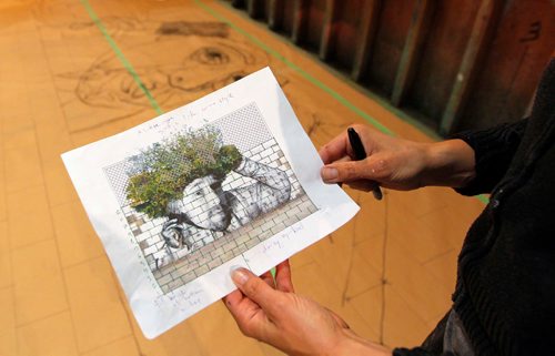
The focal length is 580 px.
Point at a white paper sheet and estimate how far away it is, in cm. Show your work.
Position in the image: (244, 201)
Edges: (107, 250), (313, 148)
Size in the image = √((313 - 107)² + (250 - 148)²) = 230 px
True size ≈ 26.5 cm
Depth = focal length · true size / size in the image = 580 · 26.5 / 230 = 66.8 cm
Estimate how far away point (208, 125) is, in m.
0.698
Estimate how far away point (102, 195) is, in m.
0.653
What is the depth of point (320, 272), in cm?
101.2
